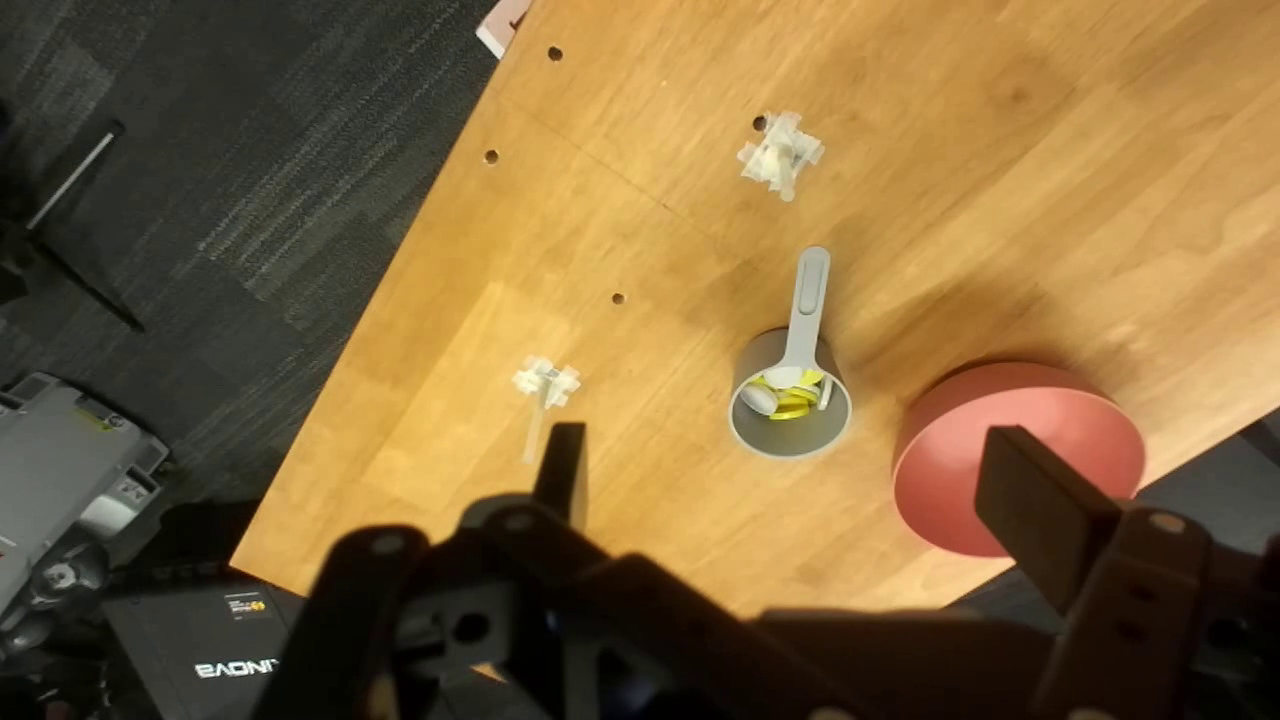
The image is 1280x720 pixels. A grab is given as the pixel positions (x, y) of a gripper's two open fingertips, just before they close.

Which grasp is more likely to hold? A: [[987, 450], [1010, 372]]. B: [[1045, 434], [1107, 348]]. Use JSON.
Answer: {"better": "B", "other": "finger_hits_object"}

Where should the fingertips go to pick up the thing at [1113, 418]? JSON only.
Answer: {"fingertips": [[1028, 436], [1064, 354]]}

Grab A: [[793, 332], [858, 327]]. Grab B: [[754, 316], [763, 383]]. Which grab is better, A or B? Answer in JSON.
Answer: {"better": "B", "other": "finger_hits_object"}

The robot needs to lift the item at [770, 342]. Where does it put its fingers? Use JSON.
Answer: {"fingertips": [[767, 310], [833, 300]]}

